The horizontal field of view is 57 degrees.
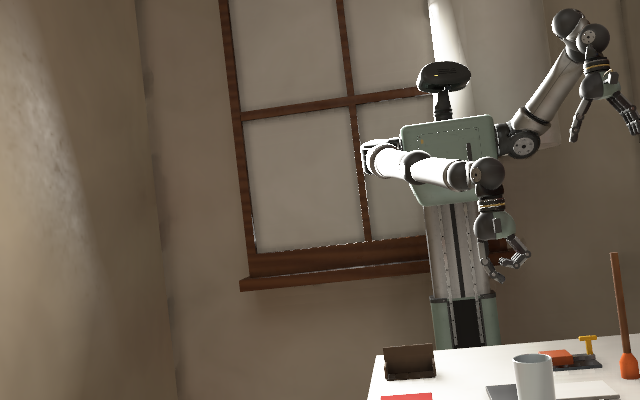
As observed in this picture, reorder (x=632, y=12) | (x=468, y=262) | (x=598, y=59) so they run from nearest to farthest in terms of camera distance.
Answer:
(x=598, y=59) → (x=468, y=262) → (x=632, y=12)

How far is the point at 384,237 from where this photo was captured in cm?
253.2

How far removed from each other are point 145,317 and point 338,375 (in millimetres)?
902

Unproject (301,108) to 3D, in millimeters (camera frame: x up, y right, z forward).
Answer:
(398, -81, 2573)

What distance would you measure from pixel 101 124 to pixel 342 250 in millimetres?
1090

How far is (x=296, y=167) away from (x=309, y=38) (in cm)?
56.9

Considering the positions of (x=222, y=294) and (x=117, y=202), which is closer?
(x=117, y=202)

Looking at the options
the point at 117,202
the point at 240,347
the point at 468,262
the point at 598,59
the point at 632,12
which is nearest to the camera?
the point at 598,59

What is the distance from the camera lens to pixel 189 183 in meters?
2.803

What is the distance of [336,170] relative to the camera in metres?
2.567

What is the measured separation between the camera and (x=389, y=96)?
2519mm

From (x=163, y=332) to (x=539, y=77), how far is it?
1839 millimetres

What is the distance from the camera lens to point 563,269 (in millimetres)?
2553

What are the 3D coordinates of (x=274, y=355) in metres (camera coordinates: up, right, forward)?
(-0.718, -0.210, 2.730)

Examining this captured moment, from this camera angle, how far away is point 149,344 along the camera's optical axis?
2.398 meters

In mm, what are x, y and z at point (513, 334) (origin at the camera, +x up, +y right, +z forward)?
(-587, 844, 2579)

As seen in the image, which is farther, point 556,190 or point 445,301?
point 556,190

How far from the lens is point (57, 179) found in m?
1.900

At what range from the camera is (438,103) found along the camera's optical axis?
1.989 metres

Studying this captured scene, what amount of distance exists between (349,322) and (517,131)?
1212 mm

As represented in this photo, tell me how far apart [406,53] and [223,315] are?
1.448 m

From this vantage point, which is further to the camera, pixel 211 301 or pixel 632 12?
pixel 211 301

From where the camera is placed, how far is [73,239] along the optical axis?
194.8cm
